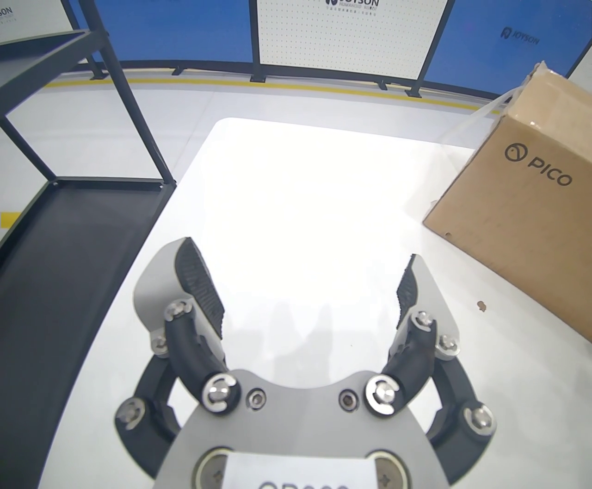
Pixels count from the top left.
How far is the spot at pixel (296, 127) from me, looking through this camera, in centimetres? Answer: The spot at pixel (296, 127) lies at roughly 44.5 centimetres from the camera.
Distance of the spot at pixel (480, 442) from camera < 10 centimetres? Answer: yes
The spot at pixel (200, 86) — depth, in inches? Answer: The distance between the lens and the spot at pixel (200, 86) is 69.2 inches.
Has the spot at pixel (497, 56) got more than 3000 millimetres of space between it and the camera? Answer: no
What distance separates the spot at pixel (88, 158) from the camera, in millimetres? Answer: The spot at pixel (88, 158) appears at a camera distance of 1241 millimetres.
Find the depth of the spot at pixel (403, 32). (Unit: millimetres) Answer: The spot at pixel (403, 32) sits 1656 millimetres from the camera.
